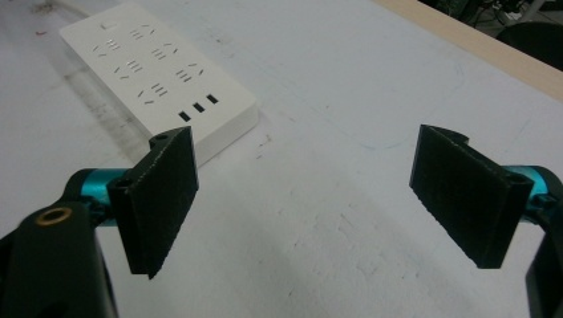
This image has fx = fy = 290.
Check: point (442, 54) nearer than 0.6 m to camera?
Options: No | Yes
Yes
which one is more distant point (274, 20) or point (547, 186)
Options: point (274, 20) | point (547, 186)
point (274, 20)
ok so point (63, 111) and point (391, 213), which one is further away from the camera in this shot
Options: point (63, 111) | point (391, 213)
point (63, 111)
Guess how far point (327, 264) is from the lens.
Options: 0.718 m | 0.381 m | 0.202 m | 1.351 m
0.202 m
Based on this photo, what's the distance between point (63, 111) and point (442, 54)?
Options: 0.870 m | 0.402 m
0.402 m
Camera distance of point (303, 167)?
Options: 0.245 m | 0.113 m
0.245 m
